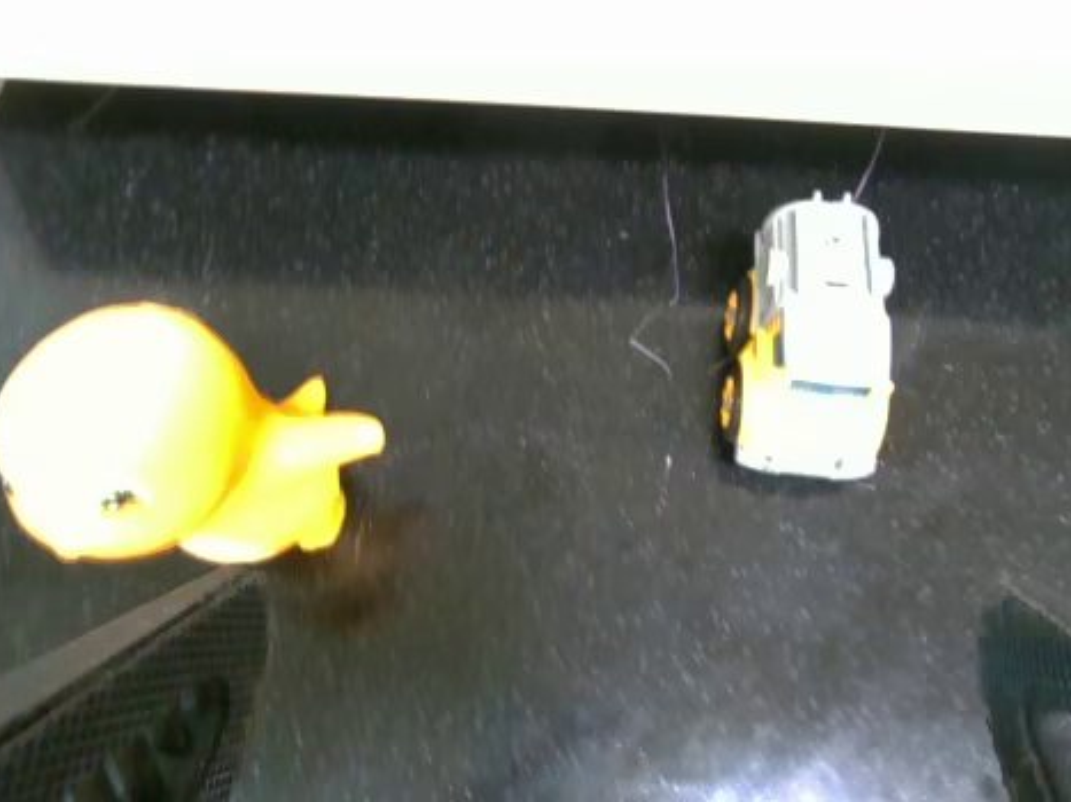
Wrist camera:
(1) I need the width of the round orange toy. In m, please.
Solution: roughly 0.067 m
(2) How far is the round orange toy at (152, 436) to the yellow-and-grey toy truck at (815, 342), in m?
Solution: roughly 0.216 m
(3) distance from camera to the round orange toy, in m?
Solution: roughly 0.196 m
